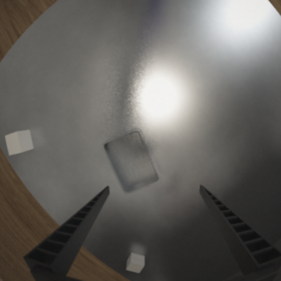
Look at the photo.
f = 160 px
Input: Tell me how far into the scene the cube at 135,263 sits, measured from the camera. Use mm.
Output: I'd estimate 307 mm.
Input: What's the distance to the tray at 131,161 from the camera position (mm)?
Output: That's 302 mm.
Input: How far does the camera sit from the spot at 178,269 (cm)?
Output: Approximately 34 cm.
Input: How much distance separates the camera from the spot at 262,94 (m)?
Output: I'd say 0.27 m.
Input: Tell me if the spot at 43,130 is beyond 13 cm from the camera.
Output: Yes
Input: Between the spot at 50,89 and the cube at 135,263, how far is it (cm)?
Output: About 42 cm, straight-line.
